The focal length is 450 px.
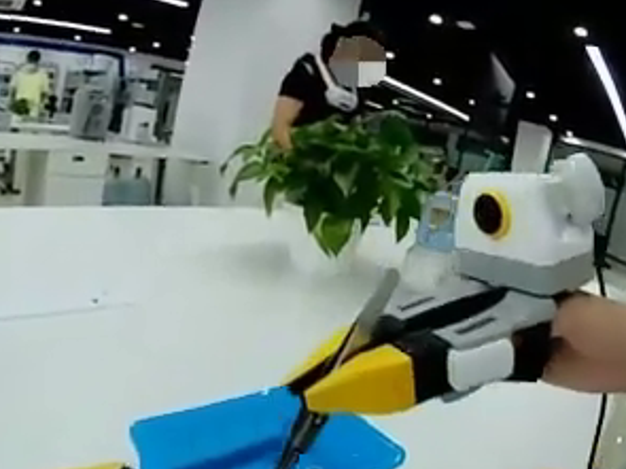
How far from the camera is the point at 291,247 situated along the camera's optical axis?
1.043 m

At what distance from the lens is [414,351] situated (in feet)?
0.624

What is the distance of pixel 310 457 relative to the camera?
13.52 inches

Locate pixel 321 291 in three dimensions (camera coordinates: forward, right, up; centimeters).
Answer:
(78.4, 1.5, -10.1)

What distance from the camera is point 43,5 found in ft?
14.589

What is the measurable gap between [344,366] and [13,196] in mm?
4836

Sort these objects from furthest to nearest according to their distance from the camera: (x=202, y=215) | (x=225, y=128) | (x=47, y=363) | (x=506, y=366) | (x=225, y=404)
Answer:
(x=225, y=128)
(x=202, y=215)
(x=47, y=363)
(x=225, y=404)
(x=506, y=366)

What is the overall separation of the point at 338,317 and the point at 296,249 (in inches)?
14.75

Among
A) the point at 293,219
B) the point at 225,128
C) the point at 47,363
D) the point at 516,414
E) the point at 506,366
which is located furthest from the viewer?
the point at 225,128

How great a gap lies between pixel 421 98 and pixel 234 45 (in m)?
2.551

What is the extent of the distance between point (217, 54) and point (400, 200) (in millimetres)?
3027

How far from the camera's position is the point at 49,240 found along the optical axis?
0.736 meters

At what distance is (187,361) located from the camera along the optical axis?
1.518 ft

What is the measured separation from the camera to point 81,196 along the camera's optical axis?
251.9cm

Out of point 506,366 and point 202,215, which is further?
point 202,215

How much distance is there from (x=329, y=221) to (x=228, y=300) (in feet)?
0.785

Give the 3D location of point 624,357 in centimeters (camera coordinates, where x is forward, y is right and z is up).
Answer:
(20.3, 17.8, -6.8)

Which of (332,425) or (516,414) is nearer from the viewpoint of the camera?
(332,425)

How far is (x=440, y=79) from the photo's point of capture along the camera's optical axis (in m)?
4.933

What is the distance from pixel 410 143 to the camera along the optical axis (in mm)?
833

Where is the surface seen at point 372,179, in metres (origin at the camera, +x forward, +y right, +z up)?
(0.783, 0.105, 0.098)

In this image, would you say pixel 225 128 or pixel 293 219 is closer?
pixel 293 219

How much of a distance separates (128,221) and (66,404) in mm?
695
